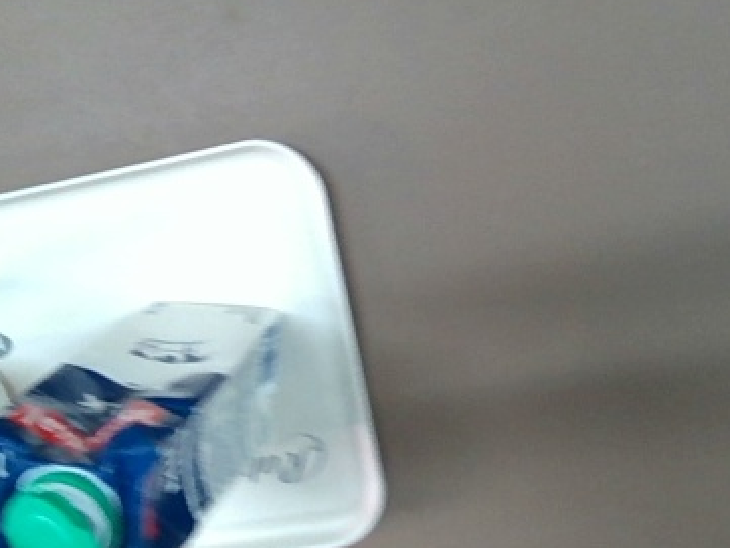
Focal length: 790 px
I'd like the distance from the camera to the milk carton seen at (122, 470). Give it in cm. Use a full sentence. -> From the lens, the milk carton seen at (122, 470) is about 22.9 cm away.
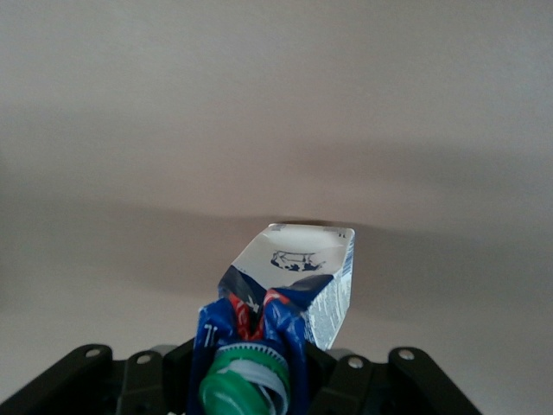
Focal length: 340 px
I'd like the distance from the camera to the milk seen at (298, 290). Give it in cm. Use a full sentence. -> From the lens, the milk seen at (298, 290) is about 20.4 cm away.
